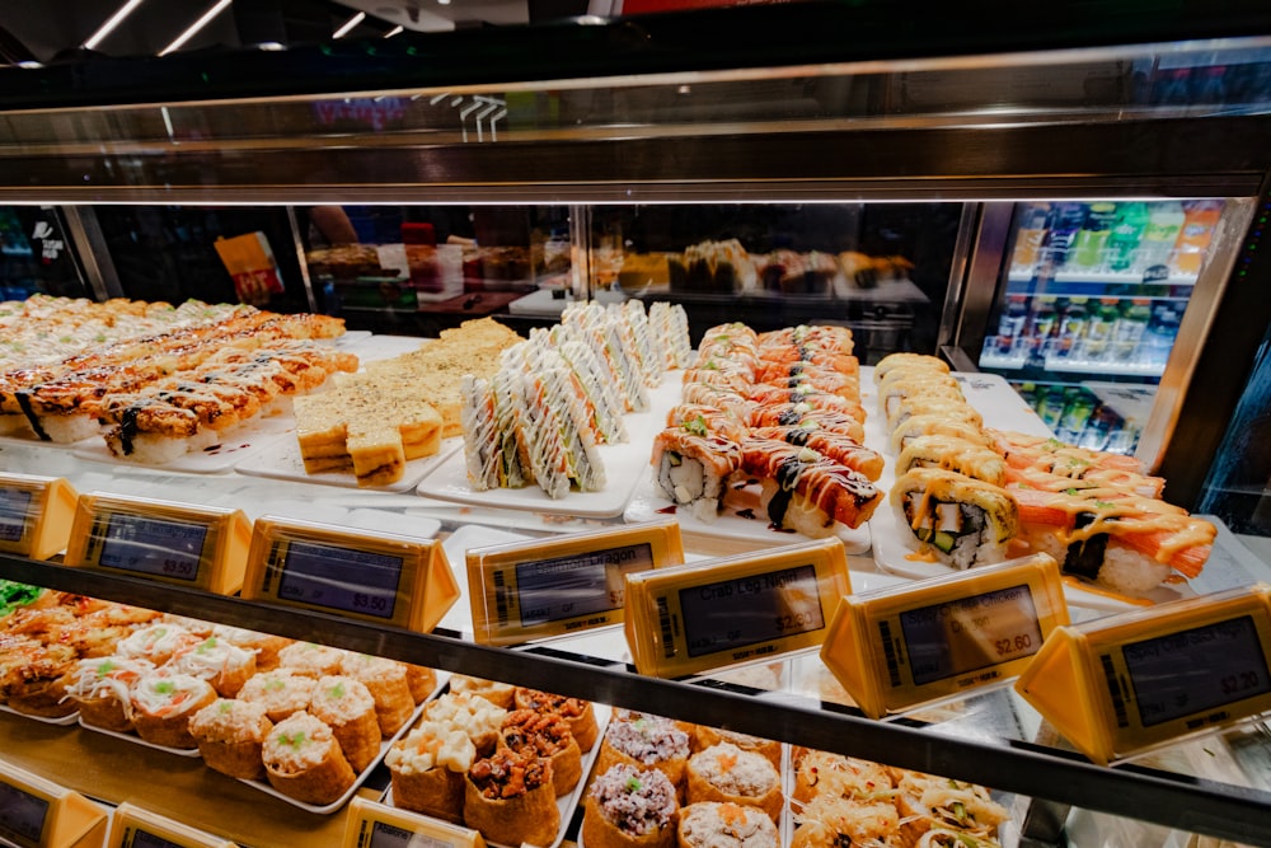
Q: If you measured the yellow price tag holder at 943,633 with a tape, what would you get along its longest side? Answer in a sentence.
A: The maximum extent of the yellow price tag holder at 943,633 is roughly 10.0 cm.
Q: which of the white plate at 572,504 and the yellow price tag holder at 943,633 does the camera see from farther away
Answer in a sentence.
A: Of the white plate at 572,504 and the yellow price tag holder at 943,633, the camera is farther from the white plate.
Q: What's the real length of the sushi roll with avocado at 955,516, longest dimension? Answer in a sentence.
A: In the real world, the longest dimension of the sushi roll with avocado at 955,516 is about 6.8 cm.
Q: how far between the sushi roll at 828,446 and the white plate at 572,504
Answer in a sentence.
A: The distance from the sushi roll at 828,446 to the white plate at 572,504 is 16.2 cm.
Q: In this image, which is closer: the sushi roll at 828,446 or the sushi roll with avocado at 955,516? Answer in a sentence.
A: When the sushi roll at 828,446 and the sushi roll with avocado at 955,516 are compared by distance to the camera, the closer is the sushi roll with avocado.
